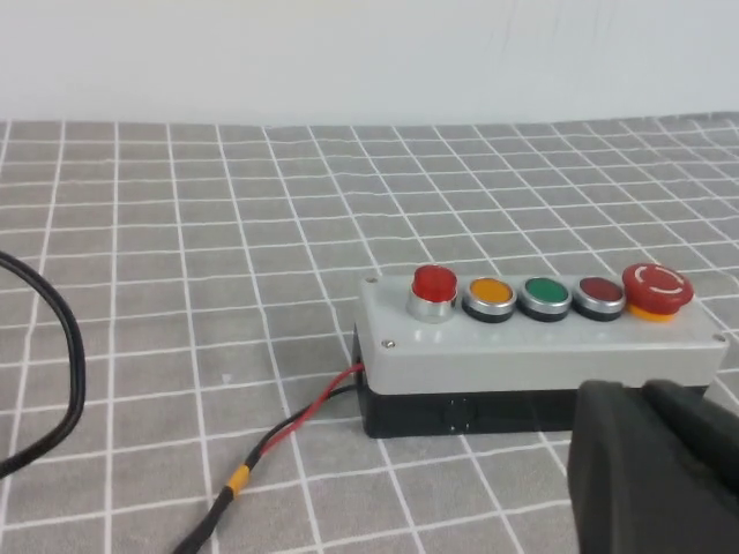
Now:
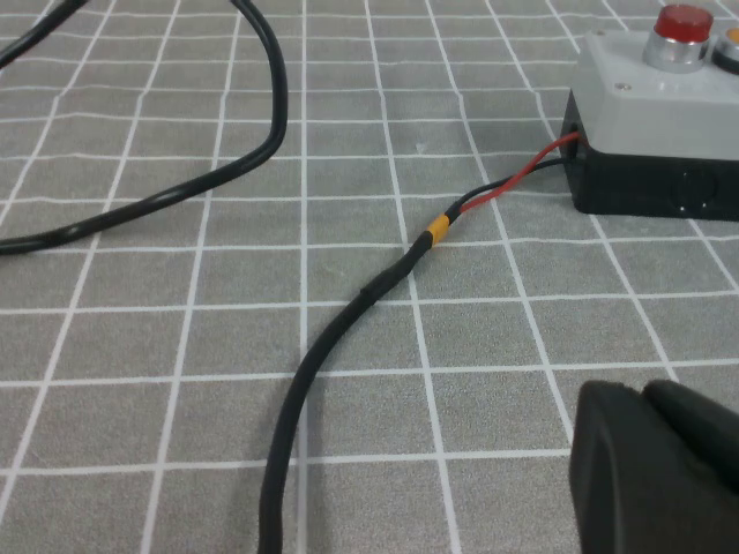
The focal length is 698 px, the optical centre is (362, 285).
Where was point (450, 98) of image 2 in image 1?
[256, 316]
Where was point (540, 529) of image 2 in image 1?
out of view
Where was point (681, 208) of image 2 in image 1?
[452, 427]
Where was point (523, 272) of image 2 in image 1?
[319, 515]
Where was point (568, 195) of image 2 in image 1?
[359, 419]
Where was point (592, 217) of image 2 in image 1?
[380, 442]
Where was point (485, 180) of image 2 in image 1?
[286, 411]
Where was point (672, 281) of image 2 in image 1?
[446, 506]
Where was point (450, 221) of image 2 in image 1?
[251, 468]
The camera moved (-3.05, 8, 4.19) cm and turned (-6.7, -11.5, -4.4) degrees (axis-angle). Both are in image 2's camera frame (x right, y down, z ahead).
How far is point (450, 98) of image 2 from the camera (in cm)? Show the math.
Same point in image 1: (256, 316)
Lens distortion: small
Corrected for the turn = (256, 316) rotated by (6.7, 11.5, 4.4) degrees = (398, 231)
Shift in y = 231 − 98 = 133 px
Pixels from centre = 231 − 285 = -54 px
Depth = (focal length × move down − pixels from centre × move ahead) ÷ shift = (698 × 8 − (-54) × 4.19) ÷ 133 = (5584 − (-226.26)) ÷ 133 = 5810.26 ÷ 133 = 43.7 cm
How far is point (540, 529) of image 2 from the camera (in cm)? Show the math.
Same point in image 1: out of view, so can't triangulate
Depth by eye ≈ 22.9 cm
